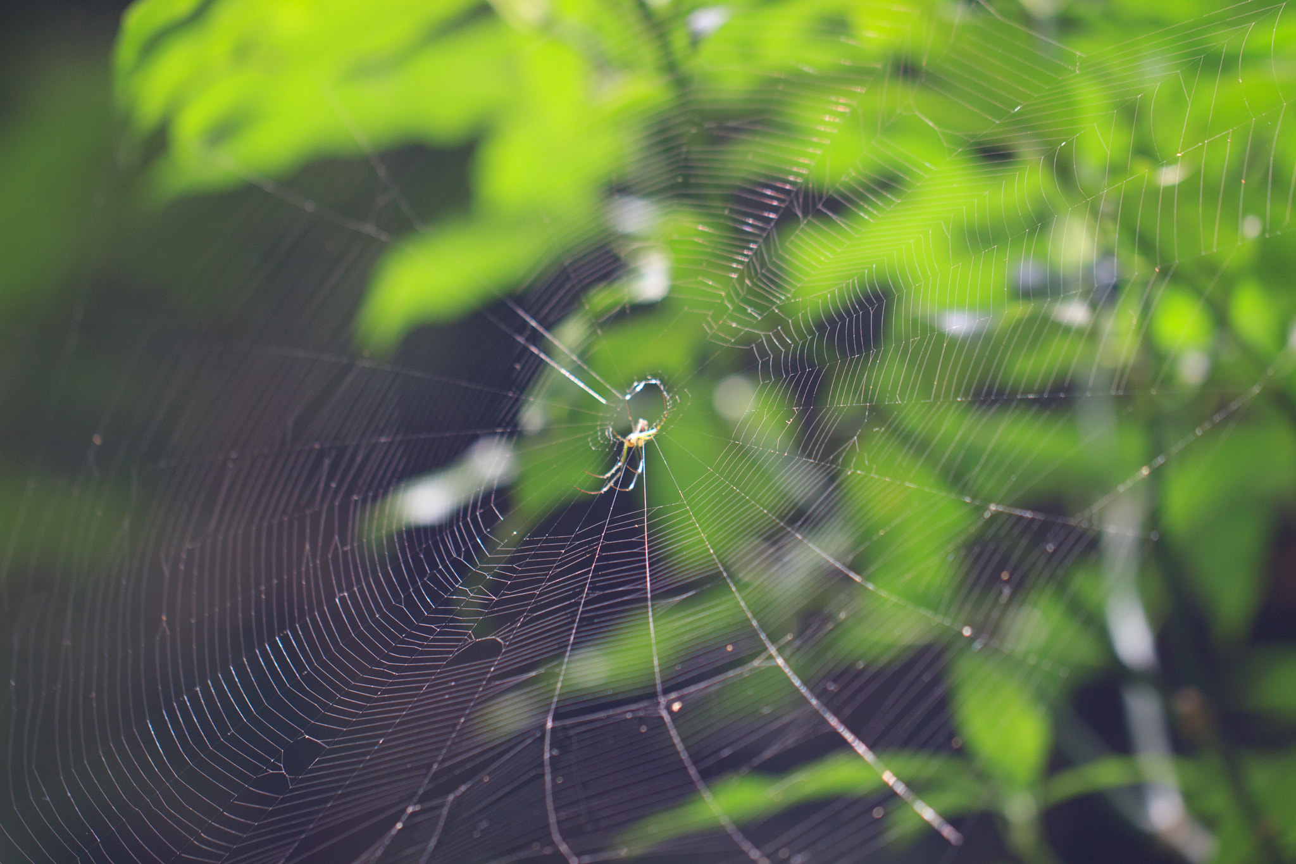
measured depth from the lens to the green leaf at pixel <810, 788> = 23 cm.
